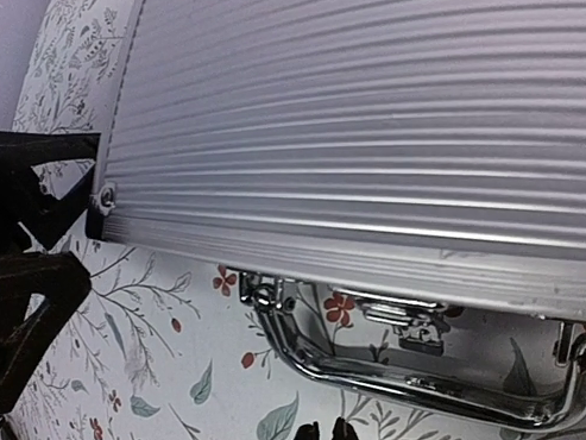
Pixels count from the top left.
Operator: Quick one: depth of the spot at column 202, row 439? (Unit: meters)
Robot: roughly 0.173 meters
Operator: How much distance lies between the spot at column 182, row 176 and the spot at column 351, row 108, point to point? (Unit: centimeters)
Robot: roughly 4.7 centimeters
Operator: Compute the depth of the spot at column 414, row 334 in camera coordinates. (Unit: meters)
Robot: roughly 0.120 meters
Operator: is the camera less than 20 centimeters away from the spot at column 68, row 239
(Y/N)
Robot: N
